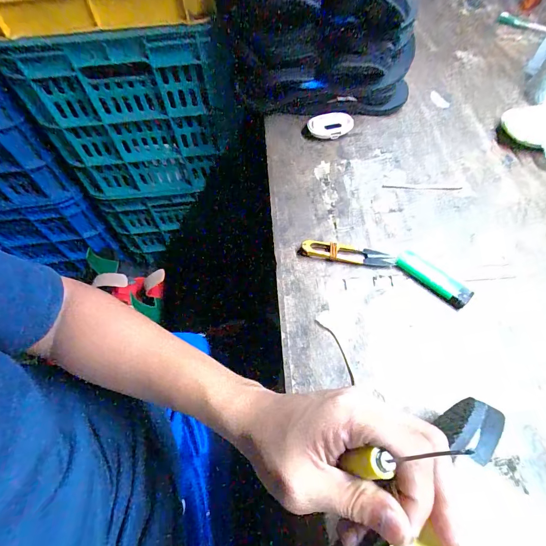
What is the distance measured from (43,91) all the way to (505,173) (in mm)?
659

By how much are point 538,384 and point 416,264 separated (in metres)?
0.15

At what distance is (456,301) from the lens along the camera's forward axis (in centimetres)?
33.7

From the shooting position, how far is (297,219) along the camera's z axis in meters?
0.40

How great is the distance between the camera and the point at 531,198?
1.322 ft

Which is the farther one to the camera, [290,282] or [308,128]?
[308,128]

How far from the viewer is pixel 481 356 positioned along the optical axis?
0.32 m

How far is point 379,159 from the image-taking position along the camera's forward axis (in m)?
0.44

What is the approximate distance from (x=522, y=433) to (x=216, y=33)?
0.56 metres

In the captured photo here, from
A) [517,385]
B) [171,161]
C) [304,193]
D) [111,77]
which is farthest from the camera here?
[171,161]

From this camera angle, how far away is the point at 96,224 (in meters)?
0.76

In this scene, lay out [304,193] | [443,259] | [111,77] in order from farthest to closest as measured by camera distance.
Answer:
[111,77] → [304,193] → [443,259]

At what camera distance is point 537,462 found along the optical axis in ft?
0.88

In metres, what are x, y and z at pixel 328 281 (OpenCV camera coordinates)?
(0.060, 0.010, 0.359)

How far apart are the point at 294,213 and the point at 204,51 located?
0.27 meters

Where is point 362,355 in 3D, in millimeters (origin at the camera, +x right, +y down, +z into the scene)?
(87, 80, 322)

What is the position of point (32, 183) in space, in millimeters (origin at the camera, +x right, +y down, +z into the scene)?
(-455, -170, 628)

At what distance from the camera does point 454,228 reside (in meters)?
0.39

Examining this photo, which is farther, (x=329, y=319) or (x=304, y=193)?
(x=304, y=193)

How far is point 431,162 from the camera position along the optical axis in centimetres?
43.7

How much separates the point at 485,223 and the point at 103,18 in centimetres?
54.3

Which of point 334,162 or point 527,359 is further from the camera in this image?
point 334,162

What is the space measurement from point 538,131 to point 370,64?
0.783 feet
